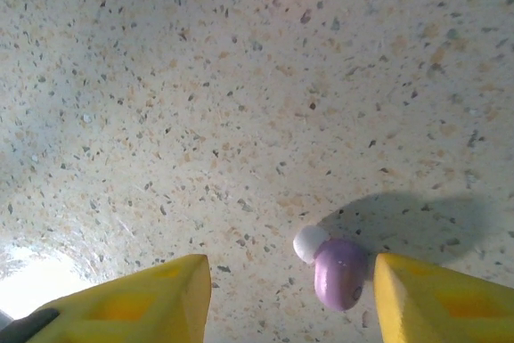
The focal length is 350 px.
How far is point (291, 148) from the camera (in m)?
0.116
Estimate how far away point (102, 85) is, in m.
0.141
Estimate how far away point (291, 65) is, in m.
0.112
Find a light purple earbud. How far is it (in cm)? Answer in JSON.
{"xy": [341, 261], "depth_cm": 10.6}
